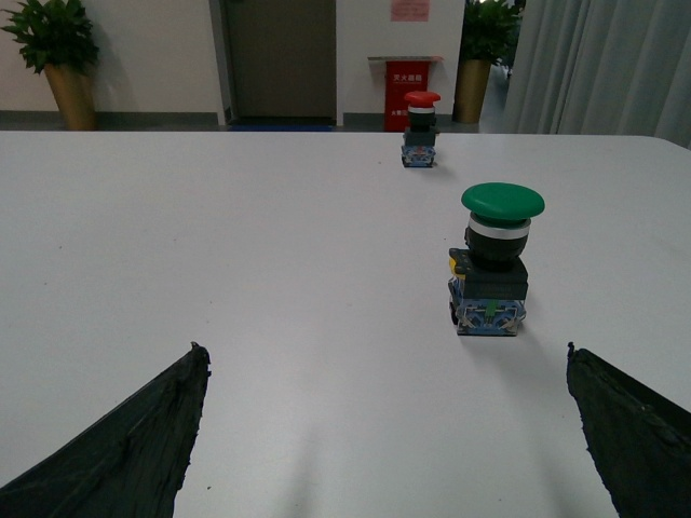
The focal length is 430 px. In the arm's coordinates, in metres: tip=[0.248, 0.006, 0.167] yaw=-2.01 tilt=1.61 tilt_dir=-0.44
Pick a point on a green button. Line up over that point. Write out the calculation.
Green button: at (502, 204)
Going straight down, the gripper lands: below the image
Offset right in the image ≈ 0.064 m
Offset up in the image ≈ 0.113 m
Image right, in the arm's axes = (cos(yaw), sin(yaw)) = (cos(-2.01), sin(-2.01)) = (-0.425, -0.905)
Image up, in the arm's axes = (-sin(yaw), cos(yaw)) = (0.905, -0.425)
Move = offset right · image right + offset up · image up = 0.064 · (-0.425, -0.905) + 0.113 · (0.905, -0.425) = (0.075, -0.106) m
Goal = tip + move = (0.248, 0.006) + (0.075, -0.106) = (0.323, -0.100) m
Length of the move = √(0.075² + (-0.106)²) = 0.130 m
Lined up to begin with (within 0.02 m)? 0.130 ≥ 0.02, so no
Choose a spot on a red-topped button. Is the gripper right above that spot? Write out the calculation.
Red-topped button: at (421, 99)
Going straight down, the gripper lands: below the image
Offset right in the image ≈ 0.068 m
Offset up in the image ≈ 0.401 m
Image right, in the arm's axes = (cos(yaw), sin(yaw)) = (cos(-2.01), sin(-2.01)) = (-0.425, -0.905)
Image up, in the arm's axes = (-sin(yaw), cos(yaw)) = (0.905, -0.425)
Move = offset right · image right + offset up · image up = 0.068 · (-0.425, -0.905) + 0.401 · (0.905, -0.425) = (0.334, -0.232) m
Goal = tip + move = (0.248, 0.006) + (0.334, -0.232) = (0.582, -0.226) m
Length of the move = √(0.334² + (-0.232)²) = 0.407 m
Lined up (within 0.02 m)? 0.407 ≥ 0.02, so no
